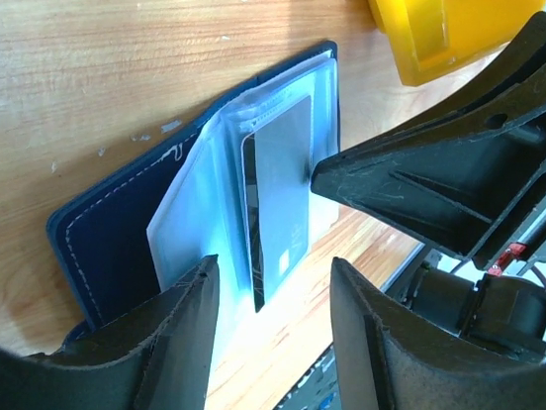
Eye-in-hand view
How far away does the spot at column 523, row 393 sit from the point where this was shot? 0.038 m
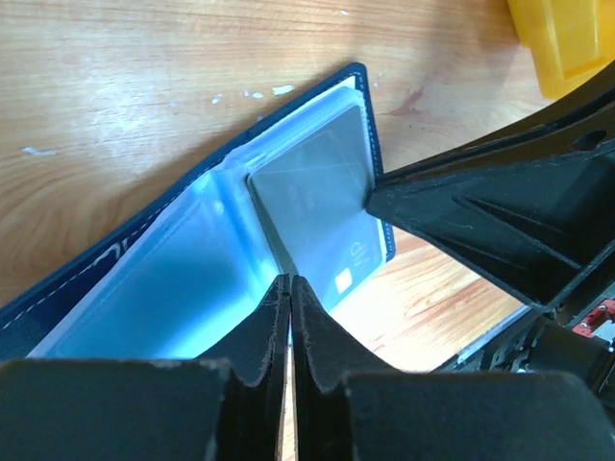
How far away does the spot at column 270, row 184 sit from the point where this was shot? 0.144 m
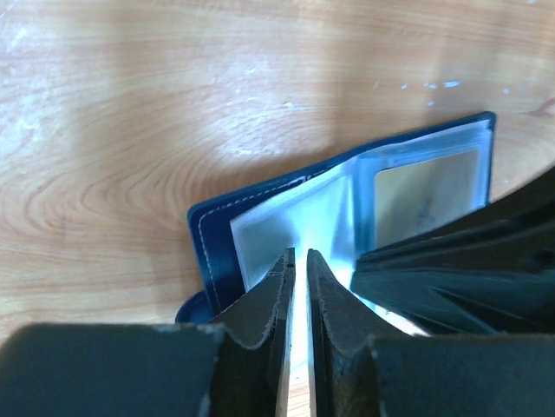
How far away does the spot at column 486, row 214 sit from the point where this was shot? 0.132 m
